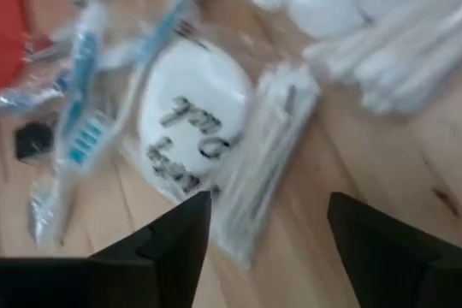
Would a robot be mistaken if it reported that the round white packet near (x=195, y=120) appears left of the blue-bristled toothbrush near (x=79, y=102) in the camera image?
yes
Does moving the blue-bristled toothbrush near (x=79, y=102) rightward, as the camera sees it, eat into the gap between it and the round white packet near (x=195, y=120)?
yes
